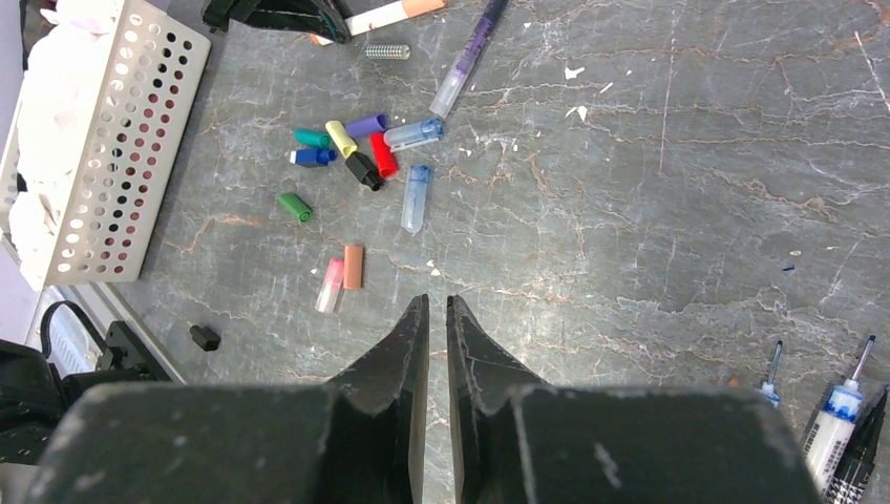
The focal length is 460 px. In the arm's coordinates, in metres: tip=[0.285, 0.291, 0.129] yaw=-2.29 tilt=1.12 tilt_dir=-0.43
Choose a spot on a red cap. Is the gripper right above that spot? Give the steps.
Red cap: at (384, 158)
Going straight down, the gripper lands at: (550, 312)
Gap right in the image ≈ -0.110 m
Gap up in the image ≈ 0.107 m
Image right, in the arm's axes = (cos(yaw), sin(yaw)) = (cos(-2.29), sin(-2.29)) = (-0.659, -0.752)
Image up, in the arm's axes = (-sin(yaw), cos(yaw)) = (0.752, -0.659)
Move = gap right · image right + gap up · image up = -0.110 · (-0.659, -0.752) + 0.107 · (0.752, -0.659) = (0.153, 0.012) m
Target = tip + move = (0.285, 0.291) + (0.153, 0.012) = (0.438, 0.303) m
Length of the move = √(0.153² + 0.012²) = 0.153 m
Lined up (within 0.02 m)? 0.153 ≥ 0.02, so no
